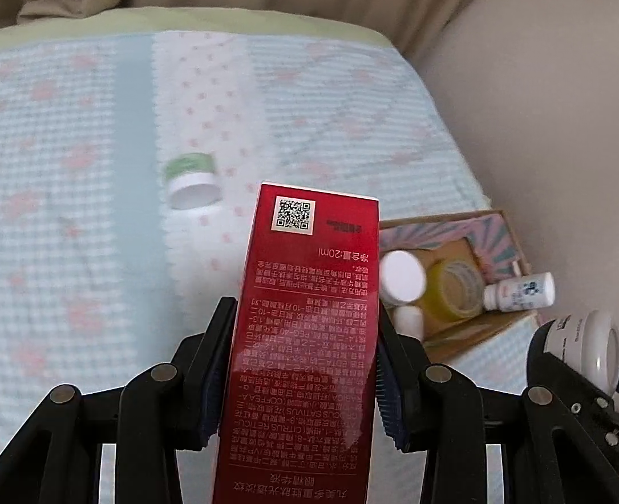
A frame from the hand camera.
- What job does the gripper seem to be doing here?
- It seems to be picking up or moving a red box, perhaps to put it with the other items.
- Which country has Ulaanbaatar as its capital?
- Mongolia
- At what distance from the camera does the checked bedspread at (17, 269) appear?
- 311 mm.
- How much distance separates the camera from the tall red carton at (305, 343)?
- 90 mm.
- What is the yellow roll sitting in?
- The yellow roll is in the open box on the right, next to some white containers.
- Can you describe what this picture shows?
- A black gripper holds a tall red box printed with small text and a QR code above a bed with a blue and white checked cover, where a small jar lies and an open box of containers sits to the right.
